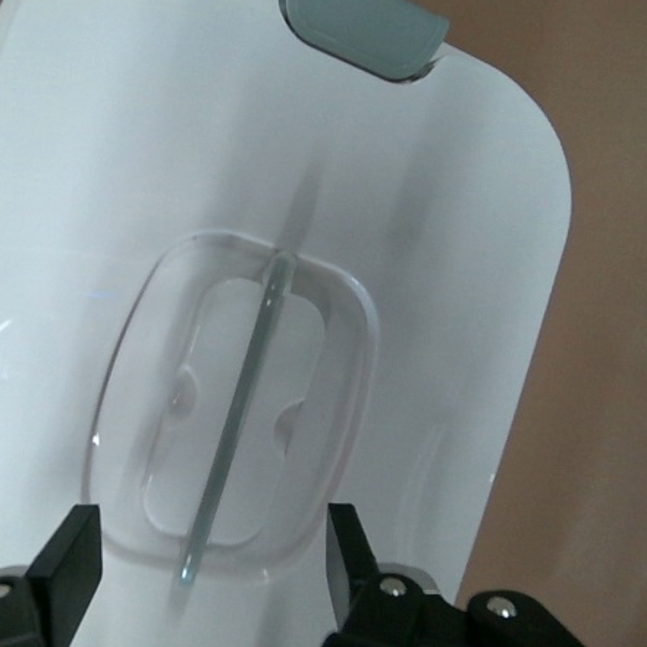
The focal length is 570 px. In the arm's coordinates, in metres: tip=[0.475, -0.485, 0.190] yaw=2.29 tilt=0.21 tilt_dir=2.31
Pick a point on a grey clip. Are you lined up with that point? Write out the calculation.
Grey clip: pixel (342, 15)
Spot straight below the gripper: (190, 464)
Gap right in the image ≈ 0.064 m
Gap up in the image ≈ 0.173 m
Image right, in the arm's axes = (cos(yaw), sin(yaw)) = (cos(2.29), sin(2.29)) = (-0.659, 0.752)
Image up, in the arm's axes = (-sin(yaw), cos(yaw)) = (-0.752, -0.659)
Move = gap right · image right + gap up · image up = 0.064 · (-0.659, 0.752) + 0.173 · (-0.752, -0.659) = (-0.172, -0.066) m
Target = tip + move = (0.475, -0.485) + (-0.172, -0.066) = (0.303, -0.551) m
Distance to move = √((-0.172)² + (-0.066)²) = 0.184 m
Lined up (within 0.02 m)? 0.184 ≥ 0.02, so no
